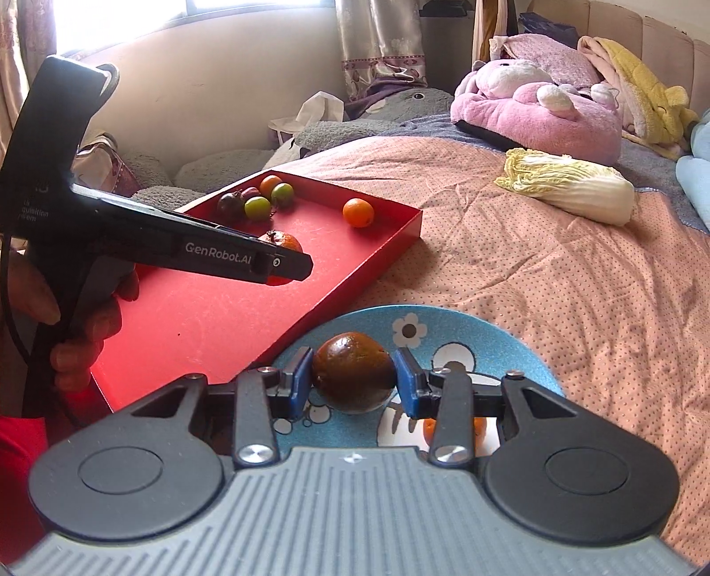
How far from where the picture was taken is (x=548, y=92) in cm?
40.3

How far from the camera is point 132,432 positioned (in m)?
0.054

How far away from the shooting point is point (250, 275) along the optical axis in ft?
0.488

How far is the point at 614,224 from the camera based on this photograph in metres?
0.339

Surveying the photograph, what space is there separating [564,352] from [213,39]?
56.42 inches

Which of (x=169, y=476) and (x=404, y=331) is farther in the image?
(x=404, y=331)

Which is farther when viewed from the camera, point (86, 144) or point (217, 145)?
point (217, 145)

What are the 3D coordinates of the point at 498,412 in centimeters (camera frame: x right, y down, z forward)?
(4.3, 4.0, 8.7)

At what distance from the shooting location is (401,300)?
0.278 meters

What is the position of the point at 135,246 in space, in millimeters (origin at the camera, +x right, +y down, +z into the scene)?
(-84, -12, 108)

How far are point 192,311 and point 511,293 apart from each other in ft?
0.957

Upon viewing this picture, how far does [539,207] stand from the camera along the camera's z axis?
368 mm

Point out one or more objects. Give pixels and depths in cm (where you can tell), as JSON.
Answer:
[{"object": "blue cartoon plate", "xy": [488, 337], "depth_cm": 22.9}, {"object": "dark brown fruit", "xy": [353, 372], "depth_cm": 12.1}, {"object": "orange fruit", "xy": [428, 430]}]

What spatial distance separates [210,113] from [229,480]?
4.548 ft

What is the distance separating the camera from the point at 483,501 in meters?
0.042

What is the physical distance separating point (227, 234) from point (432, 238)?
10.28 inches

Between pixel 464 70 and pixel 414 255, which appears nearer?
pixel 414 255

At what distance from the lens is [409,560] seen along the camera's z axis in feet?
0.105
